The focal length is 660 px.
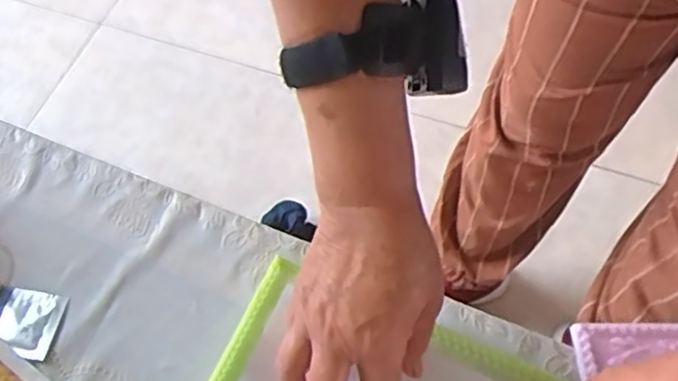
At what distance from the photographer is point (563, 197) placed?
81.2cm

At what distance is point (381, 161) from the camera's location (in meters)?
0.364

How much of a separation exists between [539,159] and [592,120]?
0.256ft

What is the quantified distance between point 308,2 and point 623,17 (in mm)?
307

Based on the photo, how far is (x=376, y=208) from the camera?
367 millimetres

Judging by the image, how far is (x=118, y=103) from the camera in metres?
1.226

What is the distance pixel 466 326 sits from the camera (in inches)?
18.22

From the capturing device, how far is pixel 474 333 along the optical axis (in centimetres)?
46.0

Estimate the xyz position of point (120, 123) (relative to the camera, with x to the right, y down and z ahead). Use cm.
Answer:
(-41.4, -12.7, 120.9)

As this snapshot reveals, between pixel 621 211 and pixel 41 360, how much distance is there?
897mm

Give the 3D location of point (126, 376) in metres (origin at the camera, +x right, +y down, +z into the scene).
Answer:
(-0.148, 0.129, 0.445)

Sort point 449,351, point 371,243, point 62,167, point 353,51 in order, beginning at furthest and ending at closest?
point 62,167 → point 449,351 → point 371,243 → point 353,51

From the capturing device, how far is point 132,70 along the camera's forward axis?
4.094 ft

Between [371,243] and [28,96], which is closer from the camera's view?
[371,243]

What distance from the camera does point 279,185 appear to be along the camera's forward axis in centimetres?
112.6

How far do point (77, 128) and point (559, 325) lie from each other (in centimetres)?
89.8

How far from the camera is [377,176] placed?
365mm

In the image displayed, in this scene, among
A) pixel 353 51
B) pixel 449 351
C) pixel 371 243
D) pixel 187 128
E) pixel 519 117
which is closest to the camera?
pixel 353 51

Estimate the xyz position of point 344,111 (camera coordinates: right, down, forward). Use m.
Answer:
(0.002, -0.042, 0.353)

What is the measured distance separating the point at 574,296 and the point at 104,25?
1.000 m

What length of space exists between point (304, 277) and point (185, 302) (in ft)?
0.372

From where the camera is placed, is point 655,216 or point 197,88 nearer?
point 655,216

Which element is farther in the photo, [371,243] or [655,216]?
[655,216]
